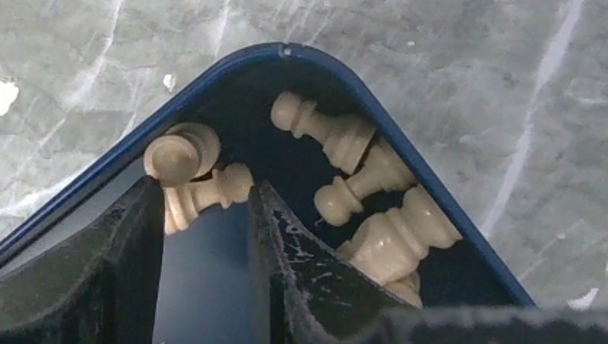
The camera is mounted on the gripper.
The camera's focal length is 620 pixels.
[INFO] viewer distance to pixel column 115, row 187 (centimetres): 17.5
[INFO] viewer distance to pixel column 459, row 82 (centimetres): 17.9
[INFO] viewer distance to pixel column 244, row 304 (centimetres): 18.5
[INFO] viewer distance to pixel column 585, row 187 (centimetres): 18.2
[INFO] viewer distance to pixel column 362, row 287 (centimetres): 8.7
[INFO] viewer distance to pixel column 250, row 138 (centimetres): 17.2
